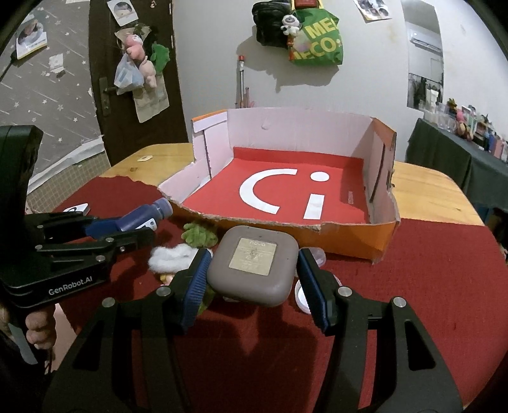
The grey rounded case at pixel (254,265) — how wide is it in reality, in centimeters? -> 4.6 cm
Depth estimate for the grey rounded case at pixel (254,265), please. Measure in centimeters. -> It's roughly 10.1 cm from the lens.
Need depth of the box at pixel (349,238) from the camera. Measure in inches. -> The depth is 6.0 in.
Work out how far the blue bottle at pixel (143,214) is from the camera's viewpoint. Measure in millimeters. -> The depth is 158 mm.
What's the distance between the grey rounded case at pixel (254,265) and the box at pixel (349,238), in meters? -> Somewhere around 0.098 m.
